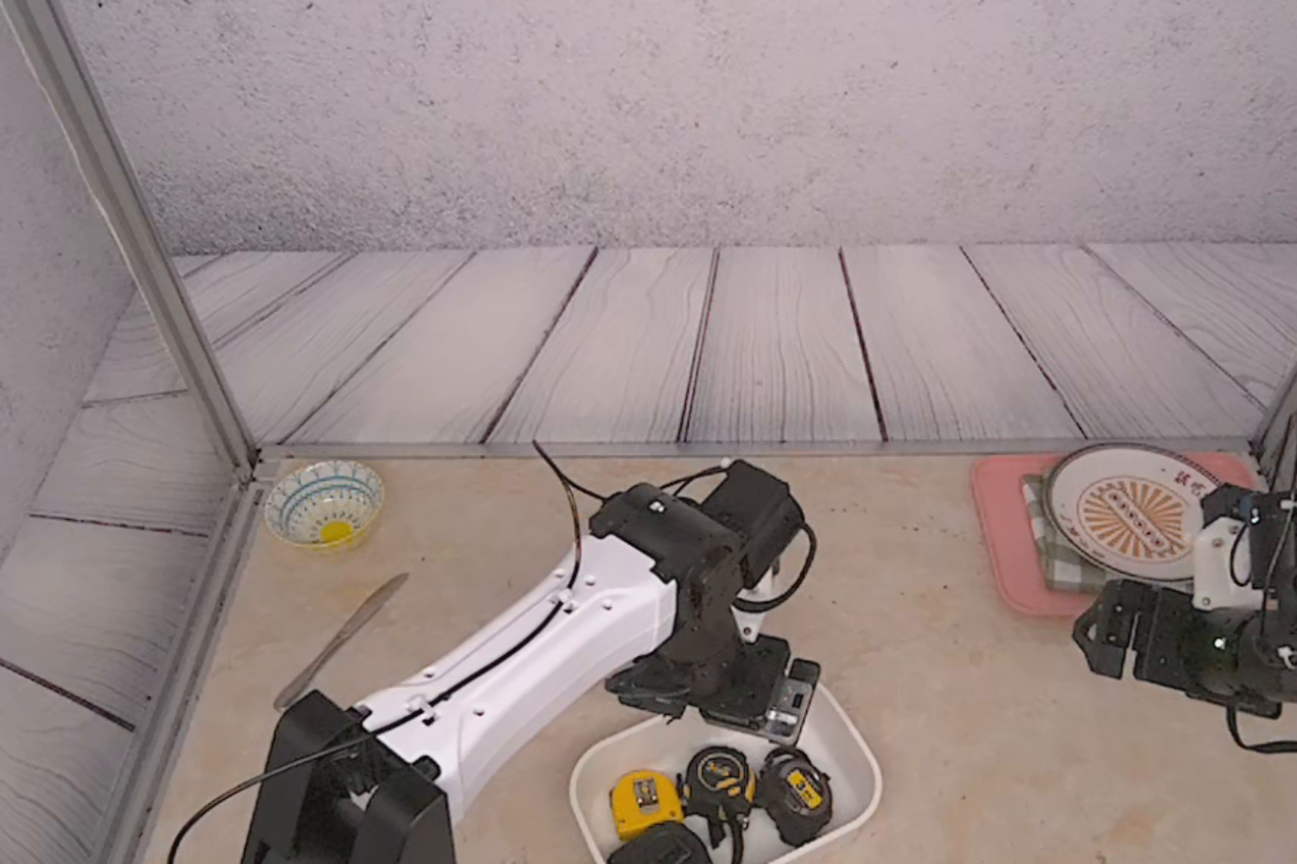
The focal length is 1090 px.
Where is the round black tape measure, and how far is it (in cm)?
(719, 783), 93.0 cm
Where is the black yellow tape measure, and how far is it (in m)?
(796, 798), 0.918 m
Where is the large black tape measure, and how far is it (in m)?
(669, 863), 0.879 m
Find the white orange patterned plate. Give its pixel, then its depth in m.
(1122, 509), 1.162 m
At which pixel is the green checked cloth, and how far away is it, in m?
(1062, 571), 1.106 m
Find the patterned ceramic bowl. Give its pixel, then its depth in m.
(321, 504), 1.164 m
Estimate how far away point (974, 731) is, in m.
1.010
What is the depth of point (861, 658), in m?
1.062
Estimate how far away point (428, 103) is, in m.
0.974
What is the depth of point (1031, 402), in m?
1.237
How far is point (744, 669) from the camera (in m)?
0.760
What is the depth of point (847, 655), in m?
1.063
